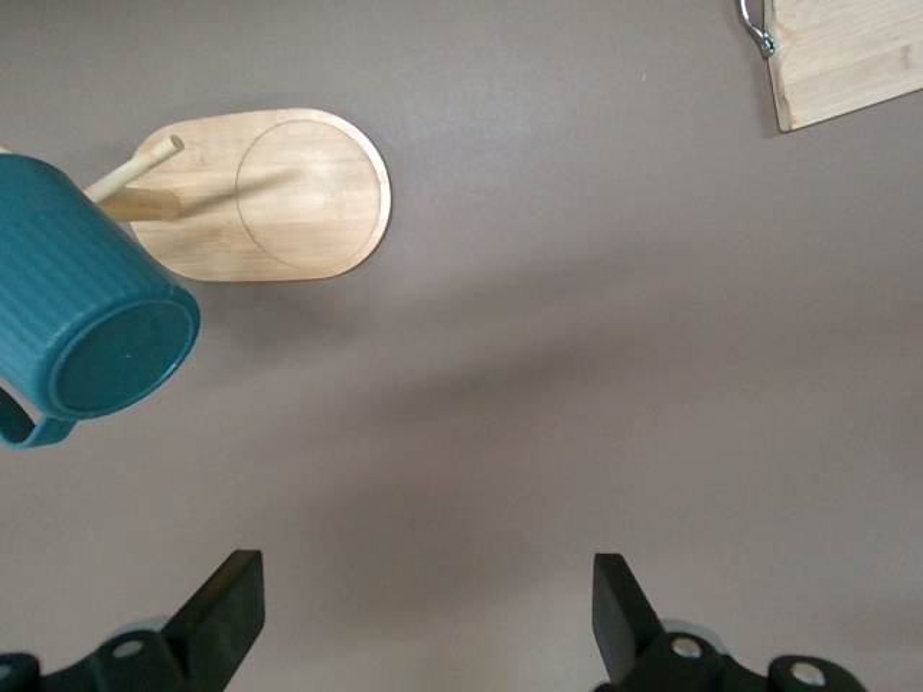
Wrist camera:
Need the vertical delta between the gripper's pointing axis and the cup at x=90, y=306 in gripper coordinates. (in millimetres)
Answer: Up: 75 millimetres.
How should I move, left or right, to get my gripper in line with the cup at x=90, y=306?
Answer: Left.
Give me the range from the camera to the cup at x=90, y=306. (in millimetres)
Answer: About 224 millimetres.
